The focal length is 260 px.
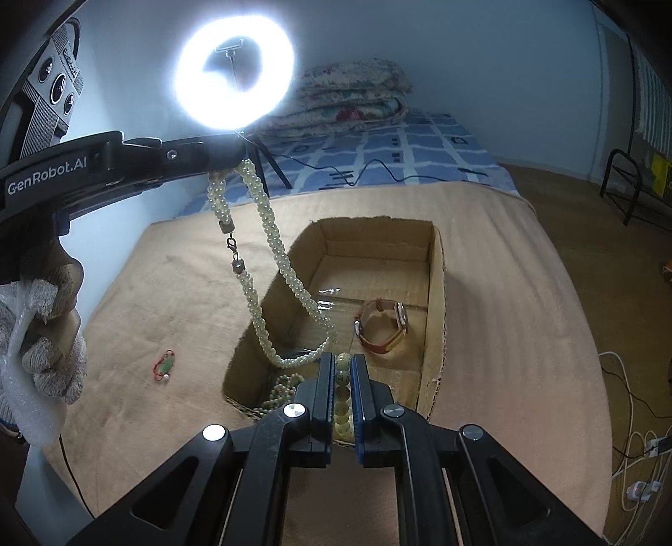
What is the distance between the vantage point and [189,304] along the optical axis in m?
0.381

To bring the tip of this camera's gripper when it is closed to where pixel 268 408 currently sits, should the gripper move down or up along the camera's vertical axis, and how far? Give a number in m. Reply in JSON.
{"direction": "down", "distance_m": 0.078}

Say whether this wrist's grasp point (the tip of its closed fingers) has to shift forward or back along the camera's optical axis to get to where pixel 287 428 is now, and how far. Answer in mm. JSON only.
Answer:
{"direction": "back", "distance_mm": 61}

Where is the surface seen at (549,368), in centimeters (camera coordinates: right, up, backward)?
(23.2, -8.4, -20.3)

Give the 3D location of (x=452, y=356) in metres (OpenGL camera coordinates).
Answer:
(0.120, -0.067, -0.245)

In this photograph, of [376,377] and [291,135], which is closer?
[376,377]

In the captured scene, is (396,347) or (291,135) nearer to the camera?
(396,347)

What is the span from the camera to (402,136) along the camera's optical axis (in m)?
0.802

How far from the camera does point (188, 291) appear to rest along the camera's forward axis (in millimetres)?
404

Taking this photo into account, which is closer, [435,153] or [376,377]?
[376,377]

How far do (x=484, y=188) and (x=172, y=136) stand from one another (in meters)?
0.964

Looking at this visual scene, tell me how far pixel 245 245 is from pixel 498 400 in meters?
0.459

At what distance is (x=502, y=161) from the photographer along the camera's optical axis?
125.4 cm

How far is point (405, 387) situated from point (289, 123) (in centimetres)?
110.8

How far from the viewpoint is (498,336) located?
0.804ft

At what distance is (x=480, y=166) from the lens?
22.00 inches

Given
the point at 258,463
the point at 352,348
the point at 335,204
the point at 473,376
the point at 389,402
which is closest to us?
the point at 258,463

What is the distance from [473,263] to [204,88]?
645mm

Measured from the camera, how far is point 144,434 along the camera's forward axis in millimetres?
233

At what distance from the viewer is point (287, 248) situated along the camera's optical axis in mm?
420

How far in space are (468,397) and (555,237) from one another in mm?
1032

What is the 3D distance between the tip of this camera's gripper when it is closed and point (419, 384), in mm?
135

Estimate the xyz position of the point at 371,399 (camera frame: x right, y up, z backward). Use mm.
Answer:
(12, -38, -86)

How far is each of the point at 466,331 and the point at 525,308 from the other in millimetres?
93

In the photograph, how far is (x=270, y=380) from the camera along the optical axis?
10.08 inches

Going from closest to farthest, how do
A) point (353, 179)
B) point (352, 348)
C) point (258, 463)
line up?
point (258, 463) < point (352, 348) < point (353, 179)

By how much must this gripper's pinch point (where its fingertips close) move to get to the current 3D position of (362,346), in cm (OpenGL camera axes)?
(2.6, -2.1, -14.1)
